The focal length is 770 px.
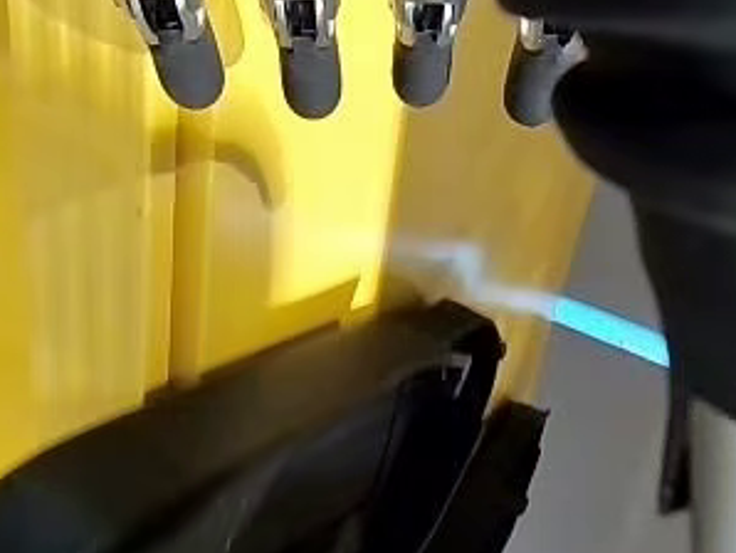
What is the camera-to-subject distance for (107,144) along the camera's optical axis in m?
0.171

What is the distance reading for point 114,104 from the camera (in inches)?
6.58

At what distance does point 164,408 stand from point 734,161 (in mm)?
169

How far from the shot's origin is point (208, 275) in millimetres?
204

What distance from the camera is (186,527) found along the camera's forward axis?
0.180 meters

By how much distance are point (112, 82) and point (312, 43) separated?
0.149 feet

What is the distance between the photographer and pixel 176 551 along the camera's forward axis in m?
0.183

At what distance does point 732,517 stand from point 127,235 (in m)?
0.147

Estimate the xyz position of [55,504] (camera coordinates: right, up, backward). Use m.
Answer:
(-0.066, -0.048, -0.162)

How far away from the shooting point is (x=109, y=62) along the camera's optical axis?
16.2cm

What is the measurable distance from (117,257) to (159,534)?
0.211ft

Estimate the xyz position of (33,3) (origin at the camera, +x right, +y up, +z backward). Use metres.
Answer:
(-0.067, 0.055, -0.153)

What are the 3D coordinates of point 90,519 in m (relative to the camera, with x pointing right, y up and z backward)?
(-0.058, -0.051, -0.161)

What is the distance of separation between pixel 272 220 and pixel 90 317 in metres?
0.062

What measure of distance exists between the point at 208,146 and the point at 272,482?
103 mm

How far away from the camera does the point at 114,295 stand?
0.611 feet

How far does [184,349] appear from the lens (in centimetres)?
20.7

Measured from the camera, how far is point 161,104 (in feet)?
0.571
